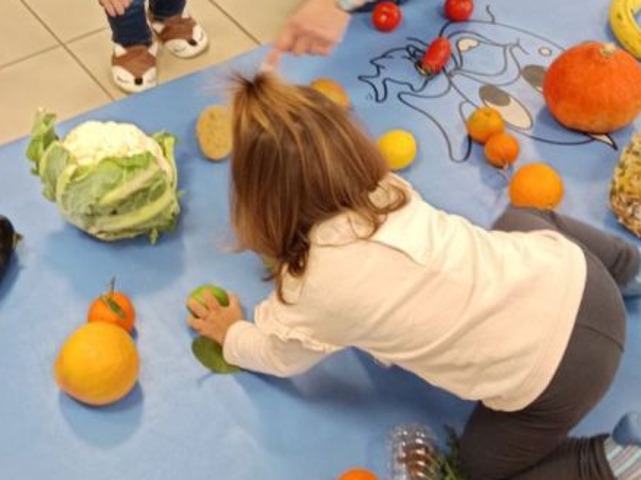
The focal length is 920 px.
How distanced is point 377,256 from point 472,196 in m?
0.62

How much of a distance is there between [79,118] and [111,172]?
0.36m

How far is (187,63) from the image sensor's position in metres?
2.05

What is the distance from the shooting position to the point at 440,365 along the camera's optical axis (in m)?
1.17

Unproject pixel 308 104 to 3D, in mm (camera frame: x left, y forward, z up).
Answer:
(14, 1061, 155)

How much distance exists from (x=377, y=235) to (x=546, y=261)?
0.77 feet

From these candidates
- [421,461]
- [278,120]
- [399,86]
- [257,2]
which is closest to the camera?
[278,120]

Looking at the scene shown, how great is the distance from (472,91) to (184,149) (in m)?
0.58

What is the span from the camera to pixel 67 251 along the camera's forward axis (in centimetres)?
152

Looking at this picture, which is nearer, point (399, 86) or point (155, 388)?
point (155, 388)

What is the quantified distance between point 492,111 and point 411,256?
73 cm

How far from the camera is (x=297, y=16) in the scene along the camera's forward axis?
1564mm

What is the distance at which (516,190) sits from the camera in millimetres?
1607

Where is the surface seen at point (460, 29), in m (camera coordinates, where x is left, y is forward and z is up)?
(-0.29, 2.00, 0.44)

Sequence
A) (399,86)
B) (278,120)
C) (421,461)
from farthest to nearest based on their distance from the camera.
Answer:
(399,86), (421,461), (278,120)

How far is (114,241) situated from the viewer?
1542 mm

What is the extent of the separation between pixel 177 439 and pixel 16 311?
0.35 meters

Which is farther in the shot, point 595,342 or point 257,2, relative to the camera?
point 257,2

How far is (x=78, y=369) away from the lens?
1.26 m

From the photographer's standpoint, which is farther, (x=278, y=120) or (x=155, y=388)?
(x=155, y=388)

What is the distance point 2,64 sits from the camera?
2013 mm

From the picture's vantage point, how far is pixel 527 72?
1.91m

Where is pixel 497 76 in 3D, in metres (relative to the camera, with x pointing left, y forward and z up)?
(-0.35, 1.89, 0.33)
